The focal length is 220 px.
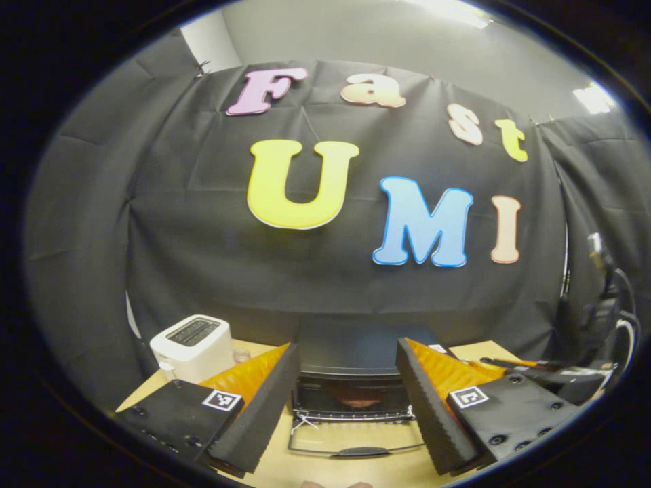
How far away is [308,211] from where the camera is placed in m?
0.648

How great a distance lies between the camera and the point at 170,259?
2.137 ft

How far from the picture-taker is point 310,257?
658 millimetres

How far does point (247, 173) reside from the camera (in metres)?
0.650

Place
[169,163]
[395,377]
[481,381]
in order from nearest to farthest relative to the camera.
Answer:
[481,381]
[395,377]
[169,163]

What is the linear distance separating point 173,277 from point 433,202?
0.985 metres

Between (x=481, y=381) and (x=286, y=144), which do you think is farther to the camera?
(x=286, y=144)

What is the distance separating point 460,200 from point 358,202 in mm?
378

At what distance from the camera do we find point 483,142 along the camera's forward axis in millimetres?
629

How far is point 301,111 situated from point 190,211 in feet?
1.843

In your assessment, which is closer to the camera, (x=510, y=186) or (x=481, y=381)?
(x=481, y=381)

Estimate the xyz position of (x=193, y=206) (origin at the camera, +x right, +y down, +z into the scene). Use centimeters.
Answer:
(-46.2, -14.9, 64.6)

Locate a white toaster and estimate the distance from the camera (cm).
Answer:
[192, 346], 34.8 cm

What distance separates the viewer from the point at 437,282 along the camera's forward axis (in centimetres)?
66.1

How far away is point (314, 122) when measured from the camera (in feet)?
2.156

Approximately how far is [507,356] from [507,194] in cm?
75.5

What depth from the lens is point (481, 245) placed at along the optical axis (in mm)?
655

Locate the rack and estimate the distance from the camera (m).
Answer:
[357,402], 0.357 m

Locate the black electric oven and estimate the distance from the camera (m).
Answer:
(357, 353), 0.379 m

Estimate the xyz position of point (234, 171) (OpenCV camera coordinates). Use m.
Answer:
(-0.309, -0.278, 0.651)

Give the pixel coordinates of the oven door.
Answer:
(352, 447)
